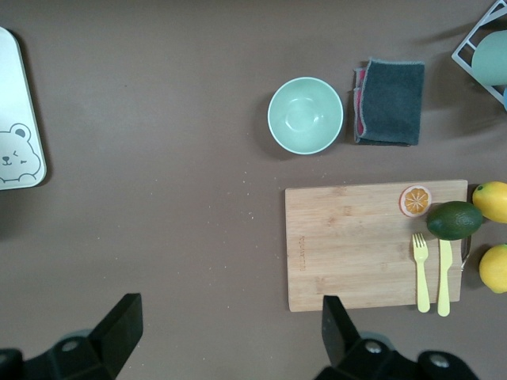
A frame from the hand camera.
Input: Which way should you move, and how far in each direction, so you point directly at the blue bowl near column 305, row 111?
Output: 9.9 centimeters to the right, then 15.3 centimeters up
Input: how far left-right is the wooden cutting board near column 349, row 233 relative to the hand
Output: 18.6 centimeters to the right
Input: Along the approach direction, how far is the blue bowl past the fingertips?
Output: about 37.6 centimeters
Input: how far till the fingertips are even with the wooden cutting board
Output: about 38.7 centimeters
